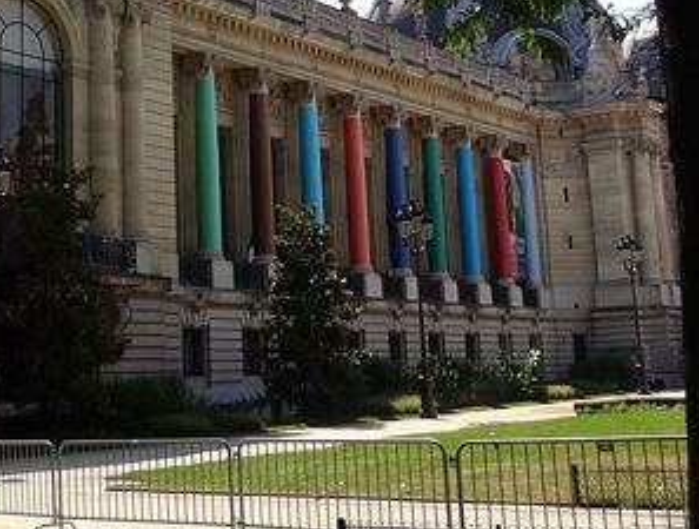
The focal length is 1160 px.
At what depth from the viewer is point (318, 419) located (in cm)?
3751

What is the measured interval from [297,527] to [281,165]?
37.6m

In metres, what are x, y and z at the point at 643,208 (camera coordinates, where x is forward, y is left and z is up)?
(72.22, -17.57, 3.54)

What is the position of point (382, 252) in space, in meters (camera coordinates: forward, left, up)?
(57.21, -1.54, 0.62)

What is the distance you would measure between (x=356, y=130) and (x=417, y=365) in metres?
10.9

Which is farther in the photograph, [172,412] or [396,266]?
[396,266]

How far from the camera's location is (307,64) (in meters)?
50.9

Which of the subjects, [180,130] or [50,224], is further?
[180,130]

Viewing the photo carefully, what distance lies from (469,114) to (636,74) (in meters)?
13.1

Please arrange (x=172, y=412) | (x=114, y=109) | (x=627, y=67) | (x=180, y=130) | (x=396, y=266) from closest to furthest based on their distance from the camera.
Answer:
(x=172, y=412) → (x=114, y=109) → (x=180, y=130) → (x=396, y=266) → (x=627, y=67)

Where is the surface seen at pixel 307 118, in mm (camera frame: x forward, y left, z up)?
(50568, 1864, 6402)

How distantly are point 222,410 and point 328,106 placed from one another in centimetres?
2186

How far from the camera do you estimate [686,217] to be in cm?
750

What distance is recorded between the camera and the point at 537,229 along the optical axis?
7042cm

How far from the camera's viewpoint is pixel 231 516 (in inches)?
541

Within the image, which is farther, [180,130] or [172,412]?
[180,130]

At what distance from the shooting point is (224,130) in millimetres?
47690

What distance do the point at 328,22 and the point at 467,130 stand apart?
535 inches

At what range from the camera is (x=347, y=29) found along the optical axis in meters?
53.8

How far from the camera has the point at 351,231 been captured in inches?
2080

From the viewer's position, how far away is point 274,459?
50.4 feet

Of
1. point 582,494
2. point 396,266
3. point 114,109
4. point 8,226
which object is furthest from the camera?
point 396,266

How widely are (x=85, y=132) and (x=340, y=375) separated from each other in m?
11.4
